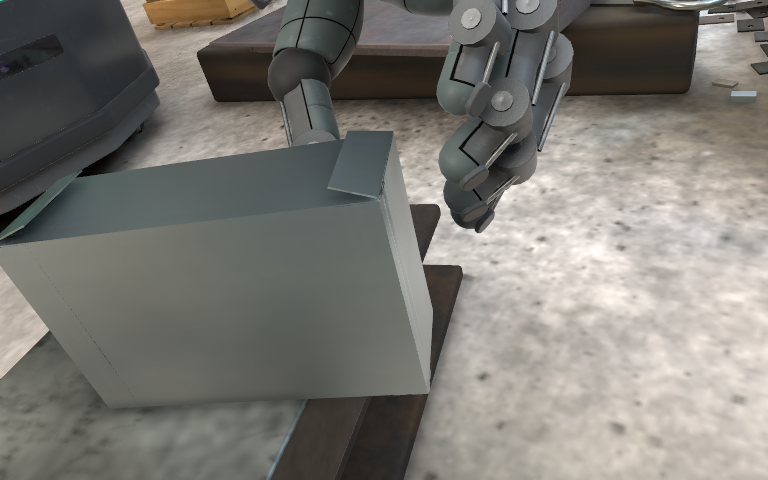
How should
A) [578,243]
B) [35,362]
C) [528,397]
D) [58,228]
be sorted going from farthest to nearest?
[578,243]
[528,397]
[35,362]
[58,228]

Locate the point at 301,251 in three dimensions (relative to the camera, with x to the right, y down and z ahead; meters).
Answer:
(-0.026, 0.004, 0.182)

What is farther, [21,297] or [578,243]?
[21,297]

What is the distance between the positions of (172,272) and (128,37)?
2.394 ft

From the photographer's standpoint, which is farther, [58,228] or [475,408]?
[475,408]

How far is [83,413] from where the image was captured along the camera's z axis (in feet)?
0.81

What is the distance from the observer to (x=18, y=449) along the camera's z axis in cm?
24.0

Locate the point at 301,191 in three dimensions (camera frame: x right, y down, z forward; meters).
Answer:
(-0.026, -0.015, 0.181)

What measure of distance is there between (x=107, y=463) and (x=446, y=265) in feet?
0.93

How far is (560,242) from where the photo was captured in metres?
0.46

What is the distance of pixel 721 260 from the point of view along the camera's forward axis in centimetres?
40.5

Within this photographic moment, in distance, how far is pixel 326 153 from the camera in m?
0.20

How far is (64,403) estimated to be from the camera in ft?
0.84

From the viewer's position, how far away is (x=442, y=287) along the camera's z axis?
42.8 centimetres

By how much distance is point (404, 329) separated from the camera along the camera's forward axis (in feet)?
0.65

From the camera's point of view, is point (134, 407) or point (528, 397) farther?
point (528, 397)

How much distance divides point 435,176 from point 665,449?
346mm

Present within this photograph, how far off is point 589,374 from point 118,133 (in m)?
0.67

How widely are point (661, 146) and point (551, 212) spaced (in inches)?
5.53

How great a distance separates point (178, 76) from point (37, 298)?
1.00 meters

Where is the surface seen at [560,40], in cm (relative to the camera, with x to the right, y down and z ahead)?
(6.1, -6.9, 19.9)

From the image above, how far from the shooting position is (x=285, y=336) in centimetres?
20.7

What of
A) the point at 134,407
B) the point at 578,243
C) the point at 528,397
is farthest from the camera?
the point at 578,243
